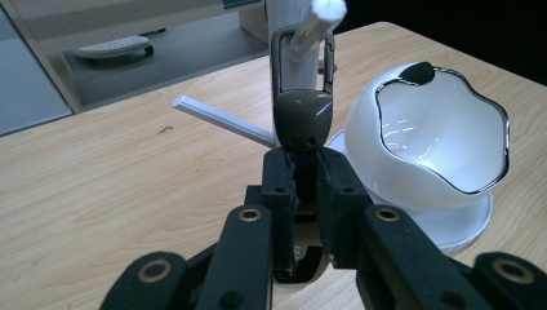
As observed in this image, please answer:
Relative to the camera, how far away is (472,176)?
0.795ft

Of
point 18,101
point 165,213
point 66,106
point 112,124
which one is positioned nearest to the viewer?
point 165,213

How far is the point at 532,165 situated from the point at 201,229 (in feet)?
1.204

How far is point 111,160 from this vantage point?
325mm

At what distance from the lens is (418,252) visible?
0.058m

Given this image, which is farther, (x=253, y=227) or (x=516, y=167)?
(x=516, y=167)

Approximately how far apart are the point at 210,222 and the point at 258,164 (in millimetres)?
86

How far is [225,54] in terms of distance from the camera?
72.95 inches

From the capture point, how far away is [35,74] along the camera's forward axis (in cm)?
111.8

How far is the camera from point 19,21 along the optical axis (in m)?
1.043

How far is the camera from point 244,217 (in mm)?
73

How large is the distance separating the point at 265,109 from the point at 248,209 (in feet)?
1.070

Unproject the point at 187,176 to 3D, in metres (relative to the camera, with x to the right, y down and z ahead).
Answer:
(-0.094, 0.023, 0.307)

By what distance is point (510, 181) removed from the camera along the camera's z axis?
29.9 cm

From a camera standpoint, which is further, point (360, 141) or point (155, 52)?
point (155, 52)

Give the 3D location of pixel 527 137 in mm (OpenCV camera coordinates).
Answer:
(316, -22, 347)

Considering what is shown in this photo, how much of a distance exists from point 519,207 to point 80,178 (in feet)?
1.504
